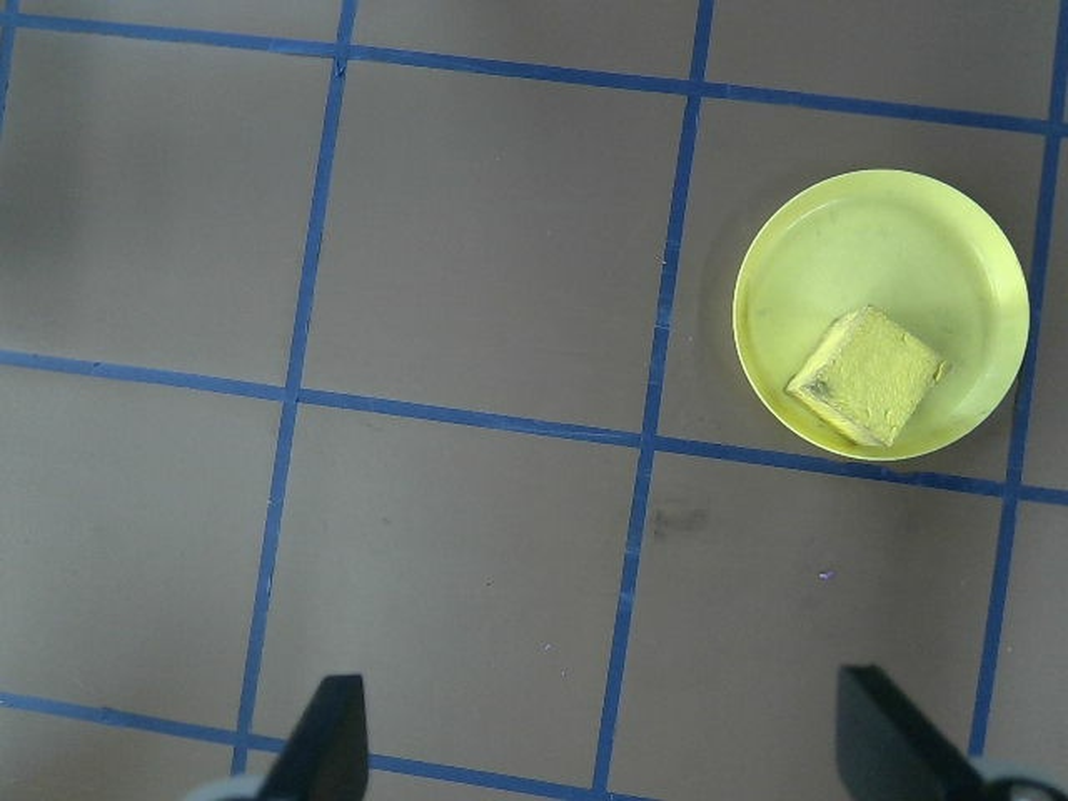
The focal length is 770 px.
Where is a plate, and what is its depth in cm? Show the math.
Location: (891, 241)
Edges: (733, 315), (1028, 315)
Size in pixels = 1028 - 733 = 295 px
Physical size ≈ 18.3 cm
Depth = focal length × physical size / size in pixels = 770 × 18.3 / 295 = 47.8 cm
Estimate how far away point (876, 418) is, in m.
0.44
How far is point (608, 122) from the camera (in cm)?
51.3
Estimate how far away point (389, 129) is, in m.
0.52
